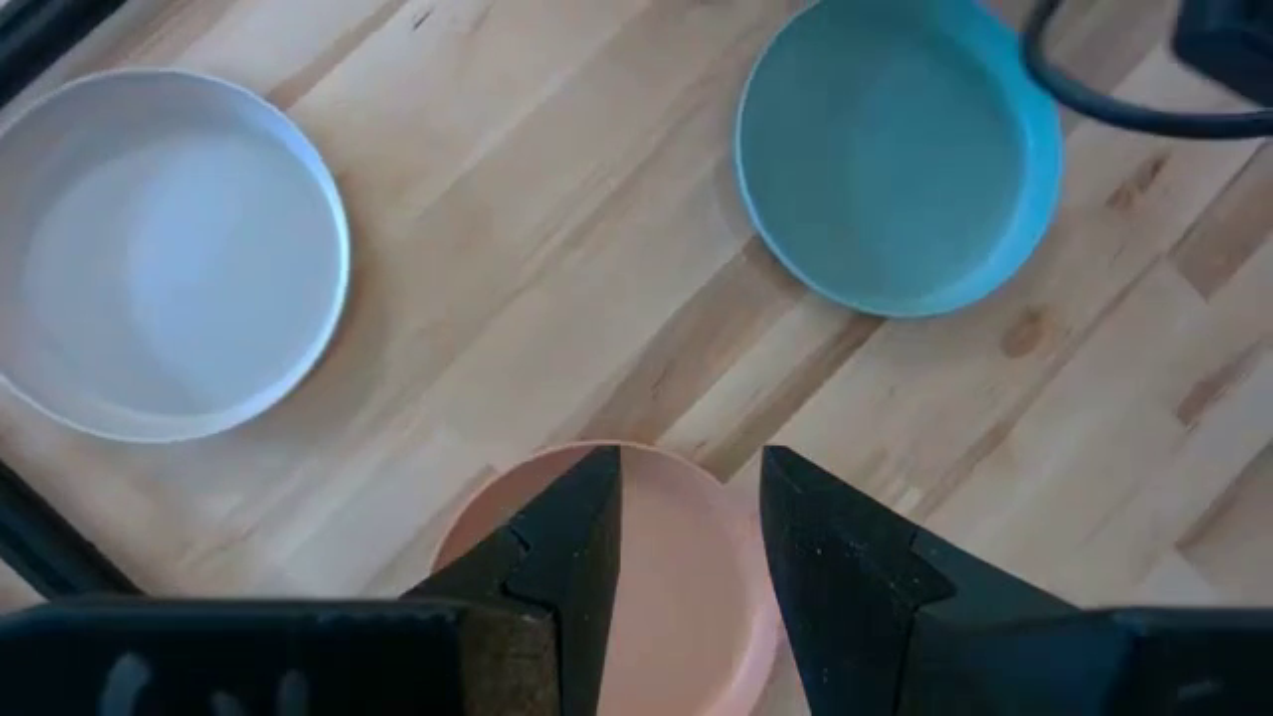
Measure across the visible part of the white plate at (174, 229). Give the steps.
True span ~ 18.5 cm
Edges: (175, 70), (175, 440)
Span in pixels = 440 - 70 = 370 px
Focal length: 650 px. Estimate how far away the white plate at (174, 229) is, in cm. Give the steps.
Distance from the camera = focal length * true span / span in pixels = 650 * 18.5 / 370 = 32.5 cm
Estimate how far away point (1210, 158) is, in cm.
39.0
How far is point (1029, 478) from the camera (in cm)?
37.7
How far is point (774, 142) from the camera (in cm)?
35.9
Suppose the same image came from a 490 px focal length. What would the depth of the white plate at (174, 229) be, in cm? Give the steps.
Distance from the camera = focal length * true span / span in pixels = 490 * 18.5 / 370 = 24.5 cm
